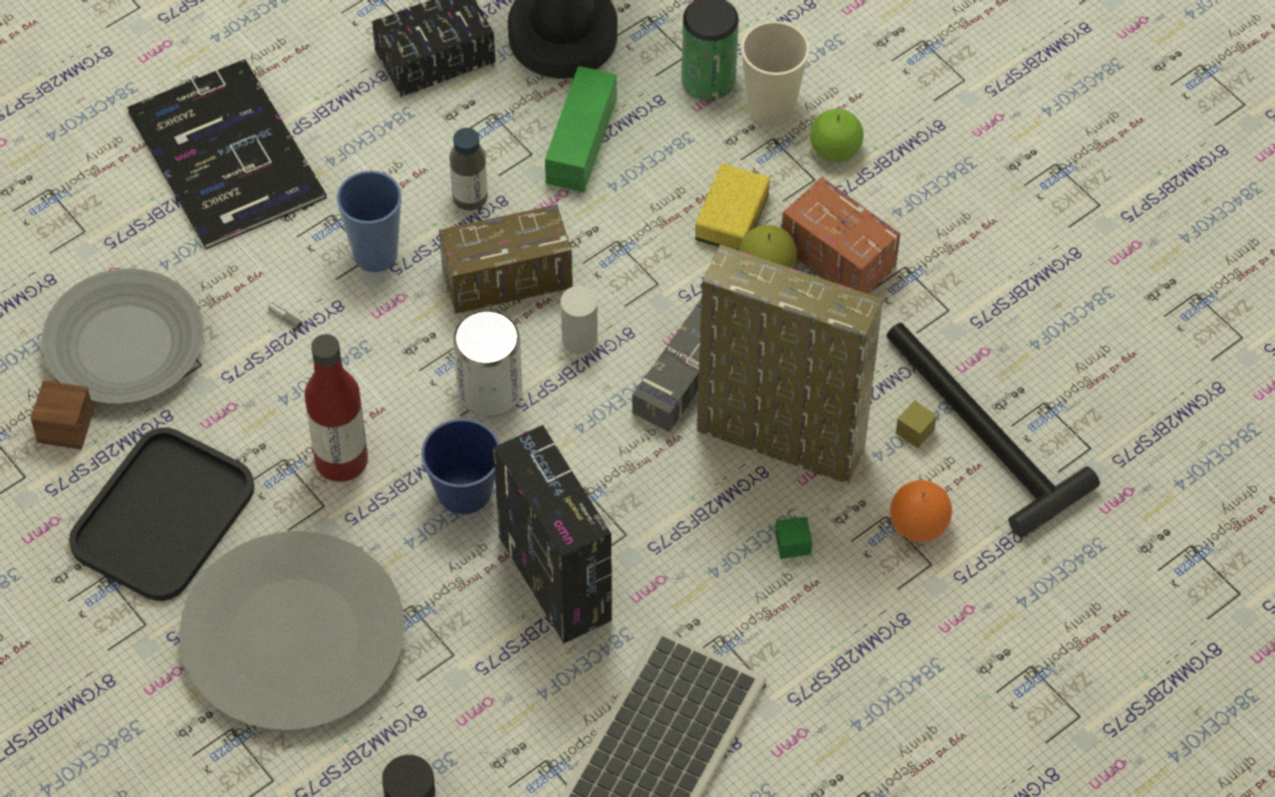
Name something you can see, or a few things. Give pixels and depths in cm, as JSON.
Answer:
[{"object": "cup", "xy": [460, 464], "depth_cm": 360.1}, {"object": "block", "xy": [581, 129], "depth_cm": 380.1}]

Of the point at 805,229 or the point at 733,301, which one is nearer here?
the point at 733,301

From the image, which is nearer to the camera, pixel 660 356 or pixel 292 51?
pixel 660 356

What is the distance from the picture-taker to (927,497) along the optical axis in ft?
11.546

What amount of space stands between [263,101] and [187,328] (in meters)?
0.335

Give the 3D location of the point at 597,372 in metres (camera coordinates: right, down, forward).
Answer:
(-0.046, -0.030, 3.679)

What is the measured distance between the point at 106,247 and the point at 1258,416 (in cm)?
133.9

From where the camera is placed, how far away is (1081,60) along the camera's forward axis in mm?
3921

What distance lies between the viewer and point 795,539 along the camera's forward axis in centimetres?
353.1

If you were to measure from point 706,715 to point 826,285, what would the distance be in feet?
1.552

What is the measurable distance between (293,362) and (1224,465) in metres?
1.057

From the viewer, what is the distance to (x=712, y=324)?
3.443 m

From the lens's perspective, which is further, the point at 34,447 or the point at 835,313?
the point at 34,447

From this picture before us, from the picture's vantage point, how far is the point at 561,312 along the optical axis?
3649 millimetres

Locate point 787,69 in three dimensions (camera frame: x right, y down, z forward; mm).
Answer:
(179, -392, 3855)

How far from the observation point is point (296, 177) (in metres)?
3.810

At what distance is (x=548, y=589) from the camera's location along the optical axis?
135.71 inches

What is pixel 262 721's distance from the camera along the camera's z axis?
3.421 m
